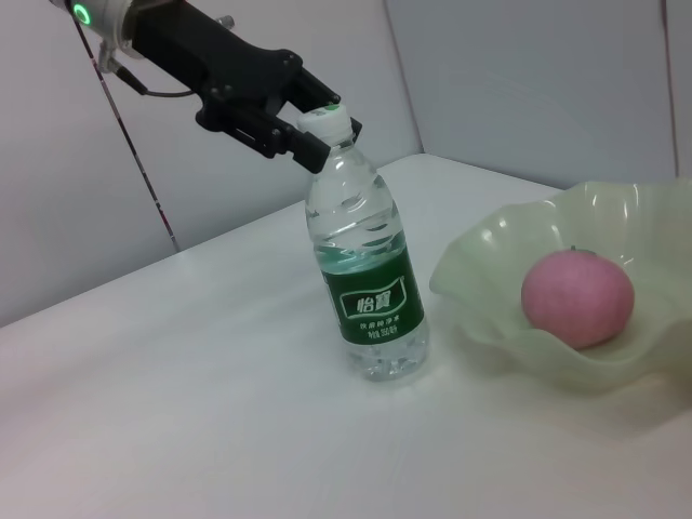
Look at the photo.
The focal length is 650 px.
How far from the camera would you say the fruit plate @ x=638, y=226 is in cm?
48.8
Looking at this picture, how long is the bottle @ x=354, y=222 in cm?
18.4
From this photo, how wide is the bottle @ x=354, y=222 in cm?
5.8
